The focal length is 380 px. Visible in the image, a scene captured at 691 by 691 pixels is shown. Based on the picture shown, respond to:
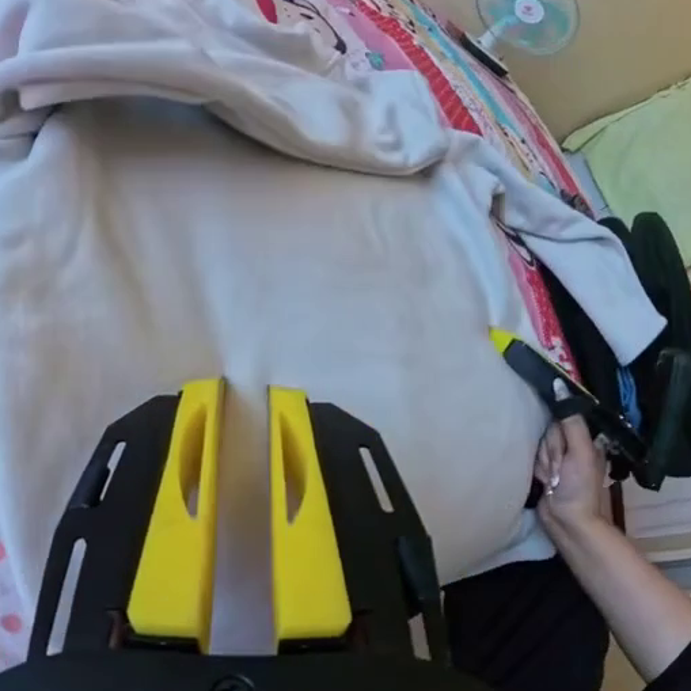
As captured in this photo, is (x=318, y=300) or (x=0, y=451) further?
(x=318, y=300)

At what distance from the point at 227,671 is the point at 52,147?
0.904 ft

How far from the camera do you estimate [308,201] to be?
0.308 meters

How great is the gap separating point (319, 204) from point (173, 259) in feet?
0.487

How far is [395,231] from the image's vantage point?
373 mm

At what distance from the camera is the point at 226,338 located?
0.213 meters

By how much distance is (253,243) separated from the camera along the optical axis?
255mm

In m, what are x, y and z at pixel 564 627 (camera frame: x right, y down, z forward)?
(0.339, 0.373, 0.411)

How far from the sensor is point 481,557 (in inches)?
11.79

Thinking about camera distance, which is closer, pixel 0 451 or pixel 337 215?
pixel 0 451

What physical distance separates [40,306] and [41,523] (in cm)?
10.8

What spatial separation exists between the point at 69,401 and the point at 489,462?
31.9cm

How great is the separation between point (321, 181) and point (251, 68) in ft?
0.507

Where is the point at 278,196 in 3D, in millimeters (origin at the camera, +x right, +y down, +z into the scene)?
(-48, -119, 290)

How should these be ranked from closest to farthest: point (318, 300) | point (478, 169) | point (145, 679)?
point (145, 679) → point (318, 300) → point (478, 169)

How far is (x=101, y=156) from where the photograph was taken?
0.668 ft

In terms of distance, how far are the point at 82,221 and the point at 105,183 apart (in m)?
0.036

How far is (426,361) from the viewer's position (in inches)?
12.42

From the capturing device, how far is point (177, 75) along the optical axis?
0.177 m

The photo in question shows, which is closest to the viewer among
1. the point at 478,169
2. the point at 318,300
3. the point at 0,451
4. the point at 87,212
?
the point at 0,451

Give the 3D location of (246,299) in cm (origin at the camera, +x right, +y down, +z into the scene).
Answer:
(-6.1, -3.0, 23.3)

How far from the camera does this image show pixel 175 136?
0.818 ft

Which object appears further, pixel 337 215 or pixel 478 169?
pixel 478 169
